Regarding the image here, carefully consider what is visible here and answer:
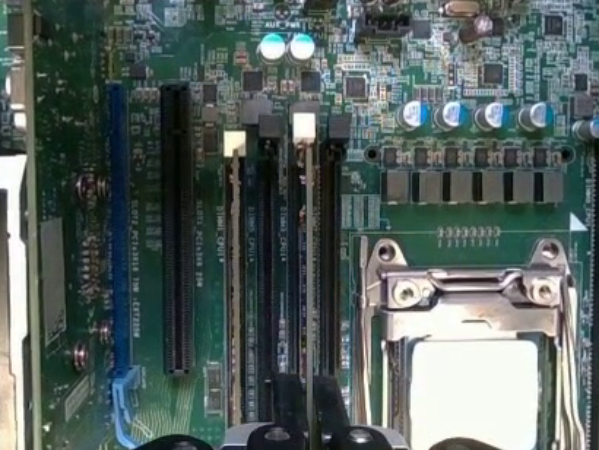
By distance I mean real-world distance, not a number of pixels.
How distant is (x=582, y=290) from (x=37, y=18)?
0.604ft

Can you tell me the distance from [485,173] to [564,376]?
0.074 meters

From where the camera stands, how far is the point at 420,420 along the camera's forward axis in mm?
189

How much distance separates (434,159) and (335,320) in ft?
0.203

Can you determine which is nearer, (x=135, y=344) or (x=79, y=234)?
(x=79, y=234)

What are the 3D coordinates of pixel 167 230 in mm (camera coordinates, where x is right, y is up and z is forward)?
(-42, -2, 180)

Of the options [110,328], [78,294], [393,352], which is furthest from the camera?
[393,352]

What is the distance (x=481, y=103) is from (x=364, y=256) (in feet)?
0.209

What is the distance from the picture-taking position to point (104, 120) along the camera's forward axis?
0.527 feet

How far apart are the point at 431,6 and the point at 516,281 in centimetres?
9.4

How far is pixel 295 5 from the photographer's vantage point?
0.184m

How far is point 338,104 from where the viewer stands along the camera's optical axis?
18.7 centimetres

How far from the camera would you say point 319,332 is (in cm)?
18.7

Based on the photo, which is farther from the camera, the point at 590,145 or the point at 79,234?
the point at 590,145

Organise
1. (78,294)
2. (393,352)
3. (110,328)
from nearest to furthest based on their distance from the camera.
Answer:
(78,294) → (110,328) → (393,352)

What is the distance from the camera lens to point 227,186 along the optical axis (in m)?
0.178

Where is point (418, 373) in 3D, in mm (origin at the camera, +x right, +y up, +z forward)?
(38, -48, 188)

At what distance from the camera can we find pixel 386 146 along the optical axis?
0.621 feet

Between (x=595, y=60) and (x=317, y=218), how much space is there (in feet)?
0.354

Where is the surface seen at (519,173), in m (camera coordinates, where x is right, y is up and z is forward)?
(0.071, 0.017, 0.190)

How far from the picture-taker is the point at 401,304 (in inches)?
7.37

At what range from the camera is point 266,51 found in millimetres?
177
